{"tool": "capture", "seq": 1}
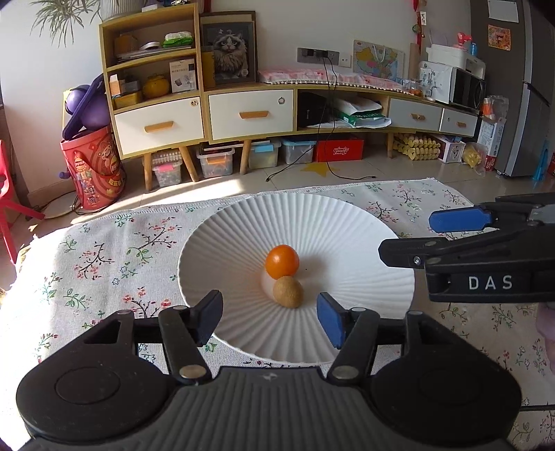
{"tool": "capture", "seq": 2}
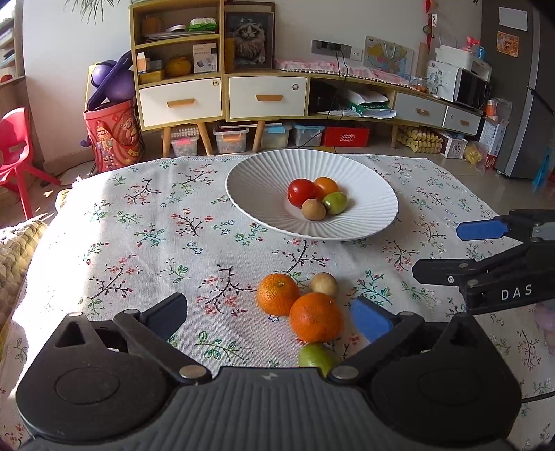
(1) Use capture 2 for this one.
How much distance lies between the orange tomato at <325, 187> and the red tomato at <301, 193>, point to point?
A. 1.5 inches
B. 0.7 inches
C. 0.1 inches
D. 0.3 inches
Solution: A.
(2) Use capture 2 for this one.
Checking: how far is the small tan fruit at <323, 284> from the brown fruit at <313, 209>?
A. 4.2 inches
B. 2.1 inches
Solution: A.
